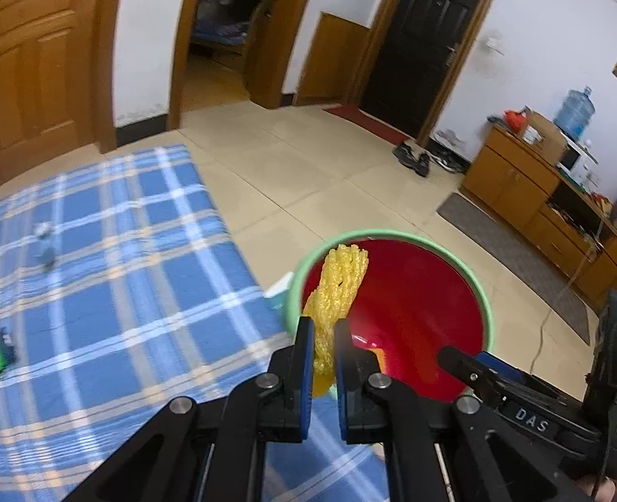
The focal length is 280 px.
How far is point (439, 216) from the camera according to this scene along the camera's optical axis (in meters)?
1.51

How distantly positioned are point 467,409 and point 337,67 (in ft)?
9.08

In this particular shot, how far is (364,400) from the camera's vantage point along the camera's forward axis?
7.4 centimetres

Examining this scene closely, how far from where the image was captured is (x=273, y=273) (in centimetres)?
96.8

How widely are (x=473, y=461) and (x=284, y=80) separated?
2.37 m

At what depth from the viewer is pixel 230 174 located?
4.310 feet

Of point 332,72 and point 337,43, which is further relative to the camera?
point 332,72

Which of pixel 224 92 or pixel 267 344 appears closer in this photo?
pixel 267 344

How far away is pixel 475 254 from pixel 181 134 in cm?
184.5

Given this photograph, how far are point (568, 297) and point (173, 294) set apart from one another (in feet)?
7.24

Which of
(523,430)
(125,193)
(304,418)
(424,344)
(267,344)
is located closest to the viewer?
(304,418)

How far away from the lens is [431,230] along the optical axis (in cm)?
139.2

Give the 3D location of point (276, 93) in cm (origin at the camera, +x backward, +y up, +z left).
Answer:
(-199.2, 124.0, 27.3)

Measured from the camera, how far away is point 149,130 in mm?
1385

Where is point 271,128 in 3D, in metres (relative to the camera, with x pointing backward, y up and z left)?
(-1.795, 0.835, 0.263)

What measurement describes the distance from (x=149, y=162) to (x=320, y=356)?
0.34 m

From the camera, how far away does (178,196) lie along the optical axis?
0.943 ft

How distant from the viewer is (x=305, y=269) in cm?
29.4

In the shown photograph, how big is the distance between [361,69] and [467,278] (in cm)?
274.7

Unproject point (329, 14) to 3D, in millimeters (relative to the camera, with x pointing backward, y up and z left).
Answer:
(-1661, 1865, -124)

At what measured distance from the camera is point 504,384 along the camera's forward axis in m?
0.12

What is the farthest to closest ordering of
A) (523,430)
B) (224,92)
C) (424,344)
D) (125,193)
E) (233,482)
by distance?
(224,92) → (424,344) → (125,193) → (523,430) → (233,482)
